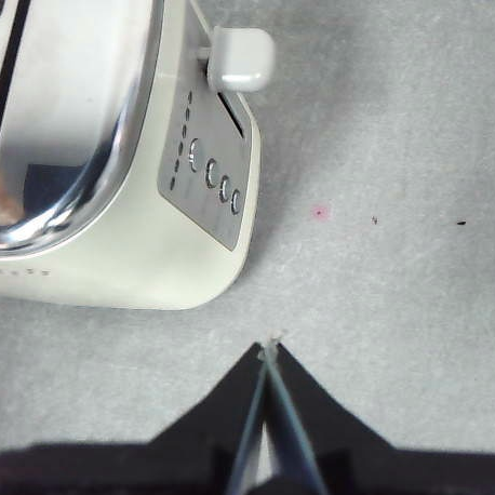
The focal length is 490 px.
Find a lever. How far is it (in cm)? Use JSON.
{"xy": [237, 59], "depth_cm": 21.1}
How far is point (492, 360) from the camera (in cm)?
29.0
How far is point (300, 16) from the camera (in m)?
0.366
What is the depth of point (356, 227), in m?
0.323
